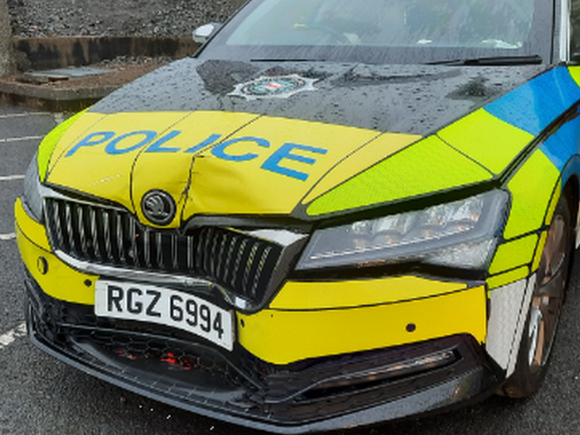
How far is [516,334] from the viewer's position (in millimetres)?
1933

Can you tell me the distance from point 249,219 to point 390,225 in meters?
0.37

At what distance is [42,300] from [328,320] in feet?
3.49

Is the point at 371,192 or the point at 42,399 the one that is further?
the point at 42,399

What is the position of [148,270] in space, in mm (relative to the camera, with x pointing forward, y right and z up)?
(1997, -409, -154)

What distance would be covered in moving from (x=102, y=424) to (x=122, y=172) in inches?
36.0

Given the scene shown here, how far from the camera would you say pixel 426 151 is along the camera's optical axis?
192 centimetres

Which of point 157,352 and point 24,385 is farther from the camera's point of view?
point 24,385

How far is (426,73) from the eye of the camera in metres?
2.55

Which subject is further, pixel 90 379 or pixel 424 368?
pixel 90 379

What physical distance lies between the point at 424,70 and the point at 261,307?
1265 millimetres

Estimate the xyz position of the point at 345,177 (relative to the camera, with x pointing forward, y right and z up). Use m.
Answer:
(1.83, 0.15, 0.11)

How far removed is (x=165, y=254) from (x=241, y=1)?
11673 mm

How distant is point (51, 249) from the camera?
86.1 inches

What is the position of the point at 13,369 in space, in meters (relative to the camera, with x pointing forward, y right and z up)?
(2.74, -1.09, -0.60)

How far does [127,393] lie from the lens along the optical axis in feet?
8.21

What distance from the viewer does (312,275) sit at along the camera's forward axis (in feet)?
5.75

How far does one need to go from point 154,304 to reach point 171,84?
3.58ft

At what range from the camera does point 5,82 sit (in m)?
9.26

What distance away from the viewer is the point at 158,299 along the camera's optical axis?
6.48ft

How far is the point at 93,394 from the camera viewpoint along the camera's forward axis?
8.27ft
